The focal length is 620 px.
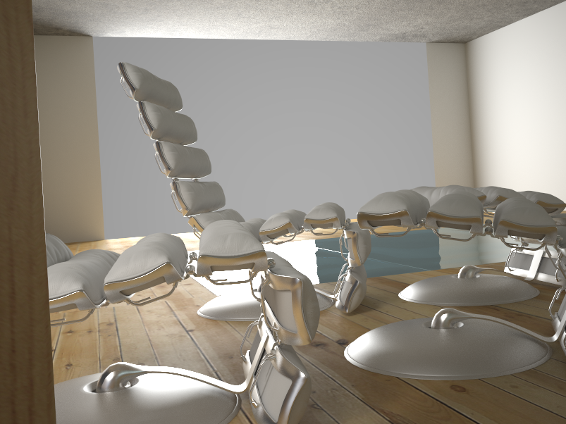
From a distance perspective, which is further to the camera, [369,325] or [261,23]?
[261,23]

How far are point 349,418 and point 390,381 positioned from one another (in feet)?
0.79

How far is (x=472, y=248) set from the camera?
13.4 feet

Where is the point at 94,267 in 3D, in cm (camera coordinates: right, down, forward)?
(-38, 11, 128)

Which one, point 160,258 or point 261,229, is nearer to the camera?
point 160,258

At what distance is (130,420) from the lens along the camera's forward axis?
121 centimetres

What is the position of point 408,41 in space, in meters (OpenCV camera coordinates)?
(1.77, -2.42, 8.67)

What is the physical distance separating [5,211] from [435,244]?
13.3 feet

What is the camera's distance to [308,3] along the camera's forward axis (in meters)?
6.63

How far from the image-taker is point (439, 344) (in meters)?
1.56

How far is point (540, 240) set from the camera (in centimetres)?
142

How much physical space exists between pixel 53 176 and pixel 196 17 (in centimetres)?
250

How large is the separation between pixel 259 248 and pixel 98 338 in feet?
4.03

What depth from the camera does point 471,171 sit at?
29.8 ft

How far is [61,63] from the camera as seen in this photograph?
7.40 m

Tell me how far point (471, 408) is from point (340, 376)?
365 millimetres

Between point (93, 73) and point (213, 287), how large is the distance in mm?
5201

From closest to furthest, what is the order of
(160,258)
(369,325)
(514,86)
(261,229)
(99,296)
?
(160,258) < (99,296) < (369,325) < (261,229) < (514,86)

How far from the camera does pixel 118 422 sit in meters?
1.20

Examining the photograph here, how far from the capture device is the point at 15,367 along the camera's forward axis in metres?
0.64

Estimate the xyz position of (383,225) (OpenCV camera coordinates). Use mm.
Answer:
(245, 32, 1516)

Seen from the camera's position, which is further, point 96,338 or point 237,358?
point 96,338

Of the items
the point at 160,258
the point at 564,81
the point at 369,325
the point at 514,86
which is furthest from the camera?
the point at 514,86
